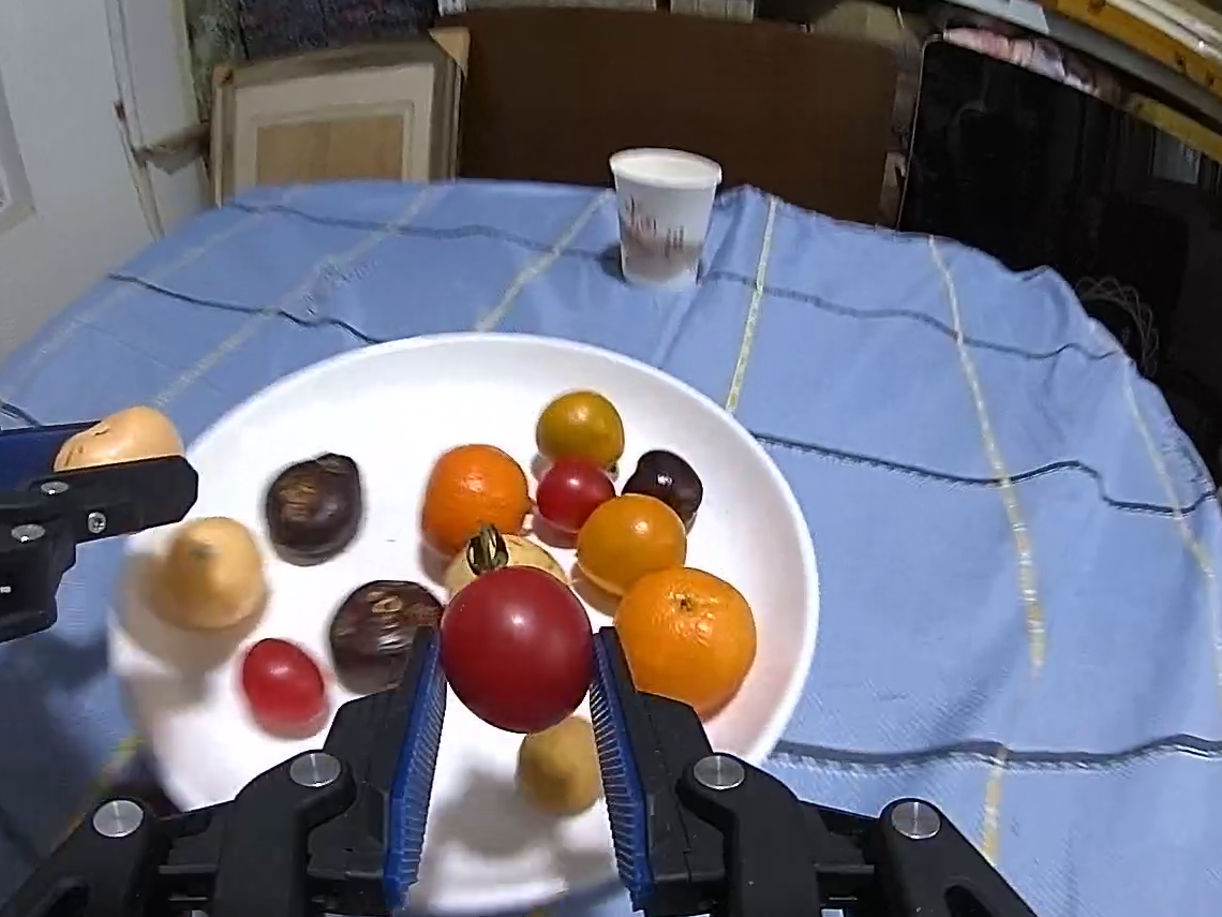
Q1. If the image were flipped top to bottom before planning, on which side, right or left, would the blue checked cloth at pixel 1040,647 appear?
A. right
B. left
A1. A

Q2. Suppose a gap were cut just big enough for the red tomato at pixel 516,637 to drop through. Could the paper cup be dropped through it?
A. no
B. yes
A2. A

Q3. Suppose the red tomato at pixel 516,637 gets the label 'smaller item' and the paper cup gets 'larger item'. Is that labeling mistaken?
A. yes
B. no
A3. B

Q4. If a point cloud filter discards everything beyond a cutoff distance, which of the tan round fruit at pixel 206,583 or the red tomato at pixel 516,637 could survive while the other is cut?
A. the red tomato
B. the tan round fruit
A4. A

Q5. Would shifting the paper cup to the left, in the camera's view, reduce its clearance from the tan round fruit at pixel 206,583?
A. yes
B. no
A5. A

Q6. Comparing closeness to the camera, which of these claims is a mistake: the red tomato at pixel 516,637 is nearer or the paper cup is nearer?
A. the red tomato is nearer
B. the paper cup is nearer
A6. B

